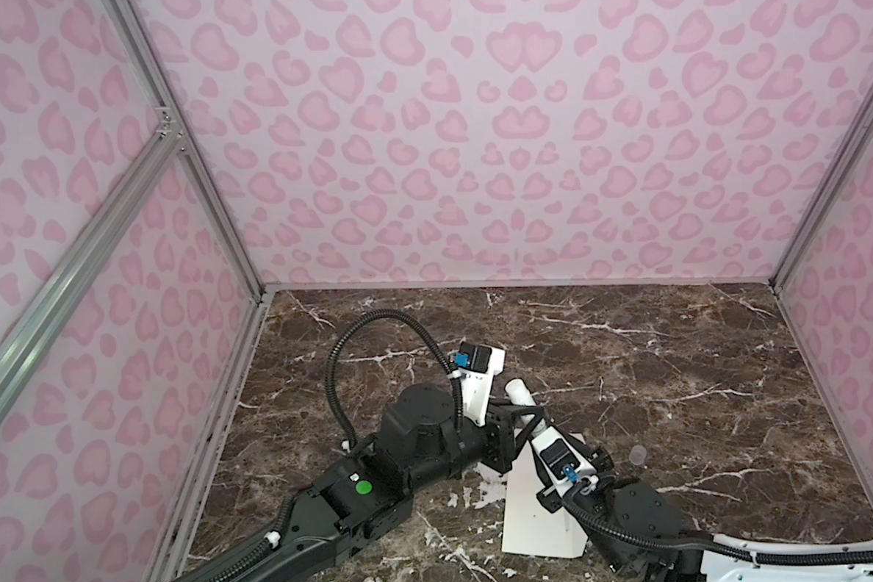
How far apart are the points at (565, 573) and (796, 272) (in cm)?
83.7
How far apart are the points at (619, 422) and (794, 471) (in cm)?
30.0
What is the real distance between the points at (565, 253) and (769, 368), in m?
0.473
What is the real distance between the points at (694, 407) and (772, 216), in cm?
44.4
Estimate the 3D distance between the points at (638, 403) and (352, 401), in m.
0.542
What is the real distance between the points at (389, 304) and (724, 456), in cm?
72.8
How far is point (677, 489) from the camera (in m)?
0.927
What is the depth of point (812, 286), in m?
1.176
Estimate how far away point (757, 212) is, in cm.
113.1
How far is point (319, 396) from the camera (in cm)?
105.2
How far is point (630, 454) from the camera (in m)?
0.959
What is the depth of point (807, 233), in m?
1.130
